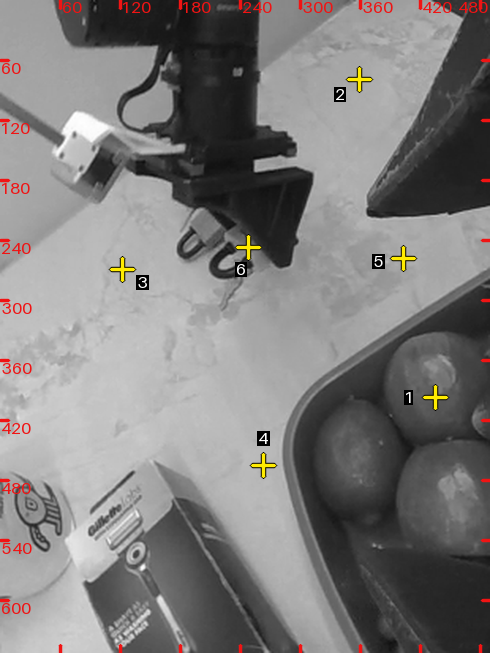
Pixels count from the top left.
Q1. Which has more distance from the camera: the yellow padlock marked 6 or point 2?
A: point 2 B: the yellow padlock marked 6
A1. A

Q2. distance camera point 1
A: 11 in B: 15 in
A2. B

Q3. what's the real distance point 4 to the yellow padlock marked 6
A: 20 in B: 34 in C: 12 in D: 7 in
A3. D

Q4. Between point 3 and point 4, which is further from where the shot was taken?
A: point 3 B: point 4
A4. A

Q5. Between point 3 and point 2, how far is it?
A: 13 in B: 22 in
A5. A

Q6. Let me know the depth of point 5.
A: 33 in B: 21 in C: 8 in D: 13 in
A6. B

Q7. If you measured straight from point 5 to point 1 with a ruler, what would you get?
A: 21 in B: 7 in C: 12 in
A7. B

